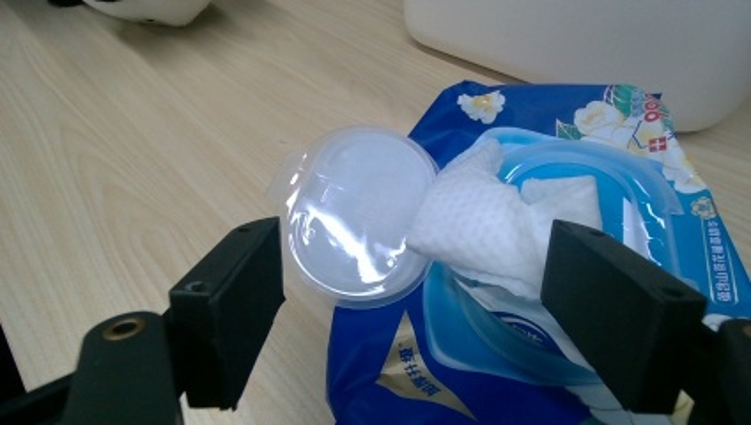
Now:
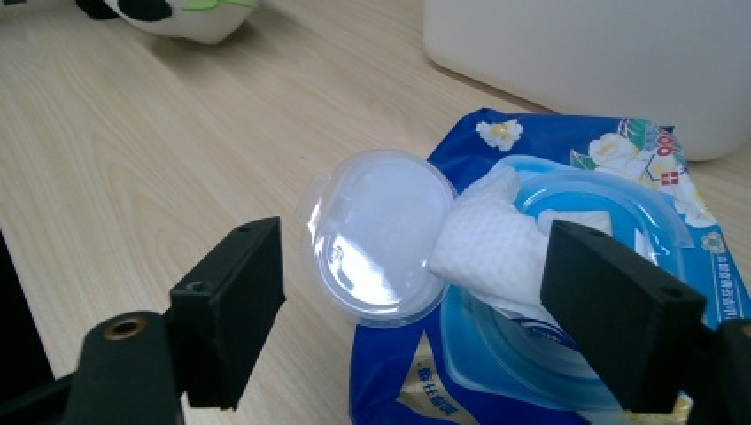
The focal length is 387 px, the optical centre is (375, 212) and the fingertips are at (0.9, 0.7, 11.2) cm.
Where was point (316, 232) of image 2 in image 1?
[291, 213]
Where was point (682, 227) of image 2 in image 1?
[671, 194]
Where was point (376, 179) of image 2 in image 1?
[353, 156]
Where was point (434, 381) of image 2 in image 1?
[417, 362]
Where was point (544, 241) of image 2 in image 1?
[527, 211]
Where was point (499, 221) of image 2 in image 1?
[480, 191]
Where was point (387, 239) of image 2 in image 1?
[365, 217]
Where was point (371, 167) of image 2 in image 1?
[347, 144]
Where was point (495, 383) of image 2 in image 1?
[479, 361]
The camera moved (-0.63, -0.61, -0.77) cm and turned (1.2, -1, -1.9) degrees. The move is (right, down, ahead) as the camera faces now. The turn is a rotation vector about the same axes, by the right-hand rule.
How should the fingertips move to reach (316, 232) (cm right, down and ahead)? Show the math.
Same point in image 1: (291, 213)
Lens distortion: small
Corrected for the turn = (291, 213) rotated by (-1.2, 1, 1.9) degrees = (298, 218)
Disparity in x = 298 - 316 = -18 px
Pixels from centre = 298 - 375 = -77 px
Depth = (focal length × move right - pixels from centre × move ahead) / disparity = (387 × (-0.63) - (-77) × (-0.77)) / (-18) = (-243.81 - 59.29) / (-18) = -303.1 / (-18) = 16.8 cm
Right of the camera = (x - centre x) × depth / focal length = (316 - 375) × 16.8 / 387 = -2.6 cm
Down from the camera = (y - centre y) × depth / focal length = (232 - 212) × 16.8 / 387 = 0.9 cm
Offset = (right, down, depth) - fingertips = (-2.6, 0.9, 16.8) - (0.9, 0.7, 11.2) = (-3.5, 0.2, 5.6) cm
Is that point where the fingertips would close? no
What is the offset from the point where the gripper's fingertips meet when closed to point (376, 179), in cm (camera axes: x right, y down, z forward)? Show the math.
Same point in image 1: (353, 156)
Lens distortion: small
Corrected for the turn = (353, 156) rotated by (-1.2, 1, 1.9) degrees = (362, 164)
Disparity in y = 164 - 179 = -15 px
Pixels from centre = 164 - 212 = -48 px
Depth = (focal length × move down - pixels from centre × move ahead) / disparity = (387 × (-0.61) - (-48) × (-0.77)) / (-15) = (-236.07 - 36.96) / (-15) = -273.03 / (-15) = 18.2 cm
Right of the camera = (x - centre x) × depth / focal length = (376 - 375) × 18.2 / 387 = 0.0 cm
Down from the camera = (y - centre y) × depth / focal length = (179 - 212) × 18.2 / 387 = -1.6 cm
Offset = (right, down, depth) - fingertips = (0.0, -1.6, 18.2) - (0.9, 0.7, 11.2) = (-0.9, -2.3, 7.0) cm
Is that point where the fingertips would close? no
